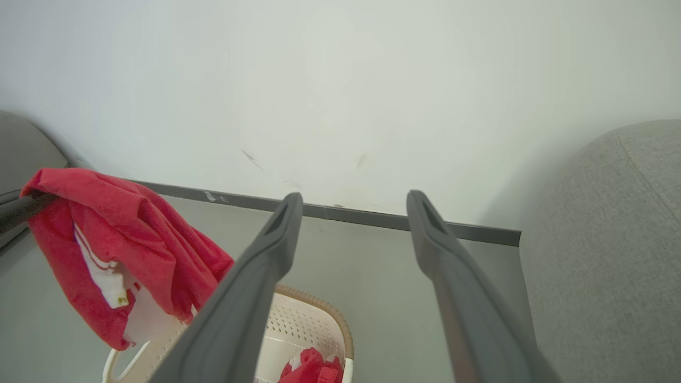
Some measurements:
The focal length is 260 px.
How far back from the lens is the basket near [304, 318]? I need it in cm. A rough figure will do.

39cm

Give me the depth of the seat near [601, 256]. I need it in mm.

220mm

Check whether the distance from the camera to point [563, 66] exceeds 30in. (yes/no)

no

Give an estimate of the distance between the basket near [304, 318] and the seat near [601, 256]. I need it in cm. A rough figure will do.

36cm

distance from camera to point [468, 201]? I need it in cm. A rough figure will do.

49cm

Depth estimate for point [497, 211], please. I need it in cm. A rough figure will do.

48cm

